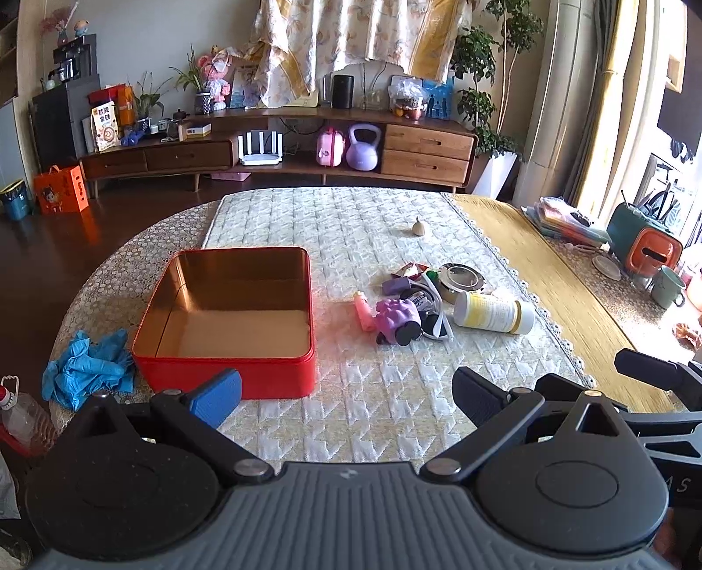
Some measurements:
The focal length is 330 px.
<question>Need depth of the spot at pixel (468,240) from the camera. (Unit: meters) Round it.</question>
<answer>approximately 0.60 meters</answer>
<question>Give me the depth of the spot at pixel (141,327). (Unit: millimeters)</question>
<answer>approximately 291 millimeters</answer>
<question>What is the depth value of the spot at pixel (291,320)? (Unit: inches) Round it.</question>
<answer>approximately 16 inches</answer>
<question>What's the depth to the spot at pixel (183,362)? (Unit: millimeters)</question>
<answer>approximately 268 millimeters</answer>
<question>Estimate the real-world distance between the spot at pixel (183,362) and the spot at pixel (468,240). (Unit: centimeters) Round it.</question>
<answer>approximately 53 centimeters</answer>
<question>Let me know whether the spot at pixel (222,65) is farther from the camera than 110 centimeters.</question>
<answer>yes</answer>
